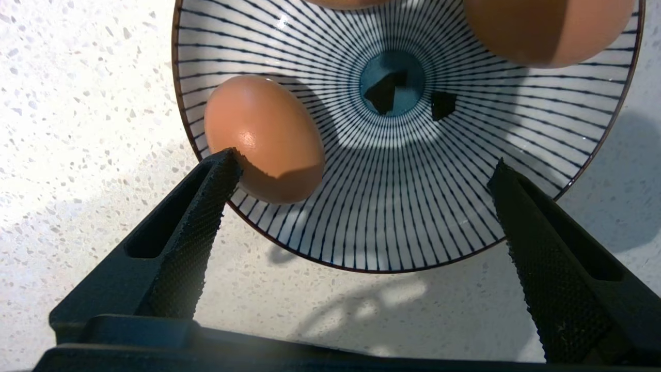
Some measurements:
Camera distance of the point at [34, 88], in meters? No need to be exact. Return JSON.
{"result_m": 0.16}
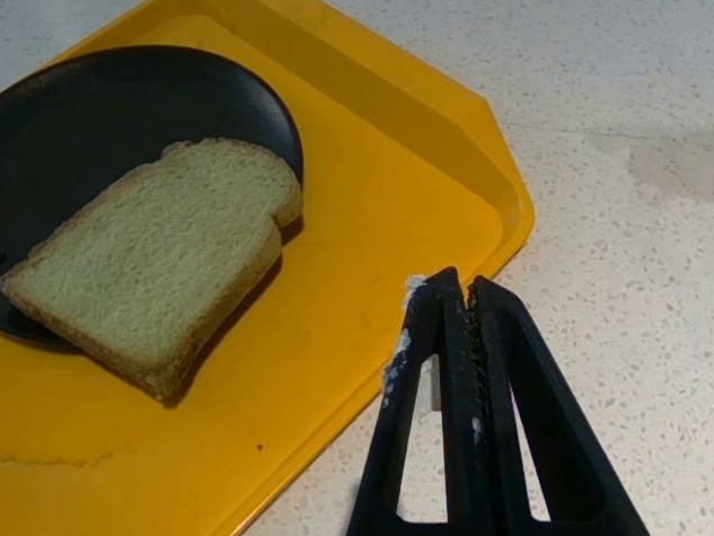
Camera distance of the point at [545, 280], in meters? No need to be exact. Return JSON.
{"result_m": 0.39}
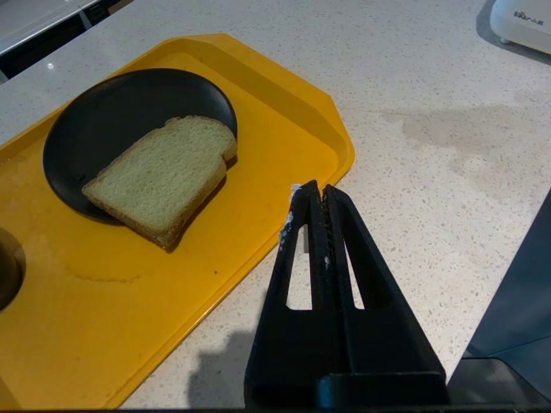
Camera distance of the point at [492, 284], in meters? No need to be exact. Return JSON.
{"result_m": 0.33}
